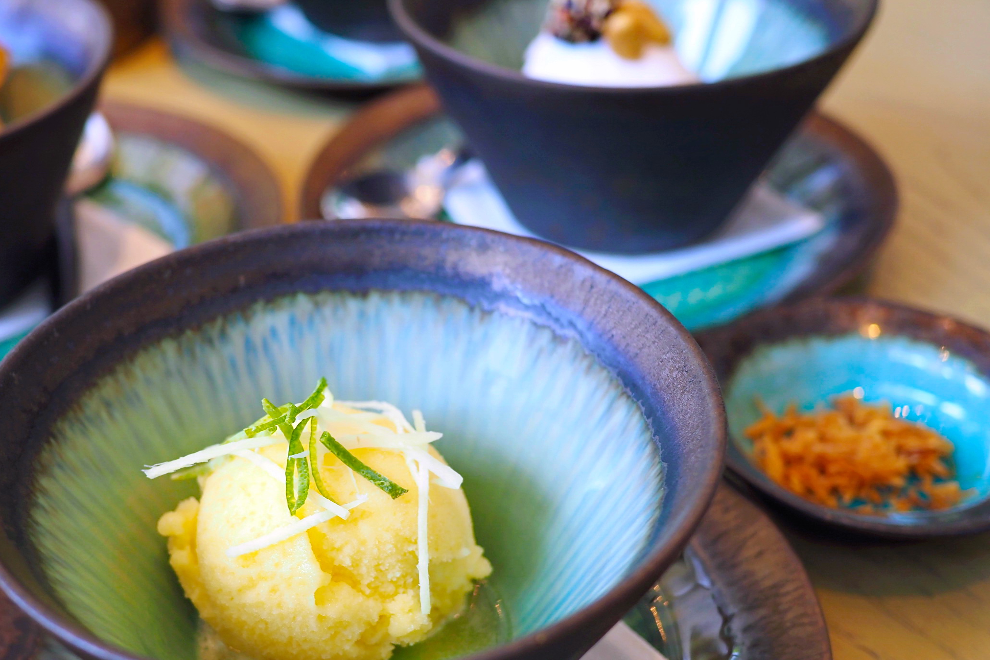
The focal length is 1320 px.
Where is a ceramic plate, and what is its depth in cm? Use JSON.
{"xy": [688, 296], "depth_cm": 36.9}
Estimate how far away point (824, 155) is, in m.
0.412
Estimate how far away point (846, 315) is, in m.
0.335
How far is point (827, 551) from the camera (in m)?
0.300
